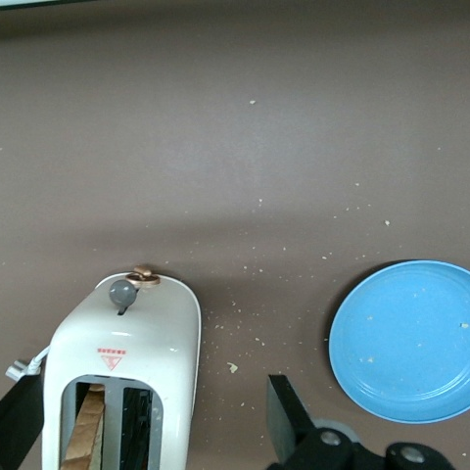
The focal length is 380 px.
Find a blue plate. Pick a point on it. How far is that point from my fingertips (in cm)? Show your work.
Where the fingertips would meet: at (156, 382), depth ≈ 16.4 cm
Blue plate: at (410, 333), depth ≈ 45.0 cm
Ahead = object depth - fingertip depth = 45.0 - 16.4 = 28.6 cm
Right of the fingertips ≈ 28.6 cm
Down from the fingertips ≈ 5.0 cm
Distance = √(ahead² + right² + down²) = √(28.6² + 28.6² + 5.0²) = 40.8 cm
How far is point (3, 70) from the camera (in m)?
0.446
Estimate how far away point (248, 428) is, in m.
0.490
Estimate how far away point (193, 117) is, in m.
0.439
